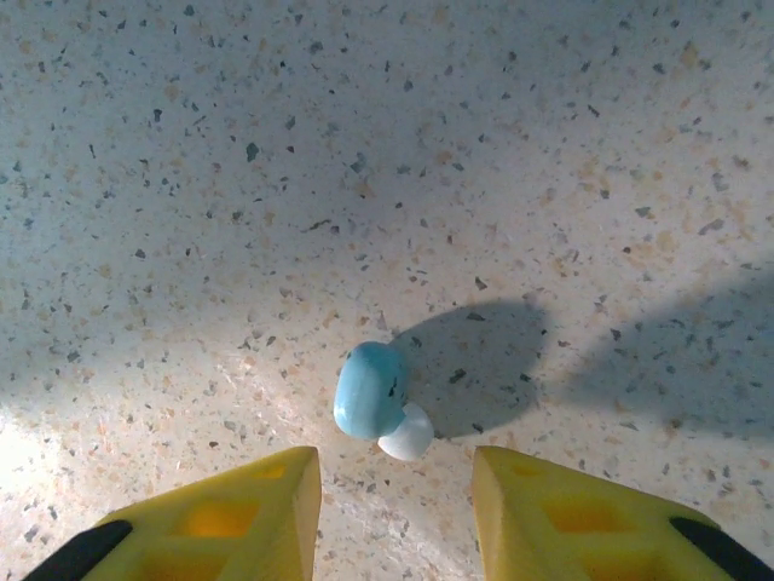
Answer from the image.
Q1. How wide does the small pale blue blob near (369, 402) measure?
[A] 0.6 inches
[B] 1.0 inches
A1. [A]

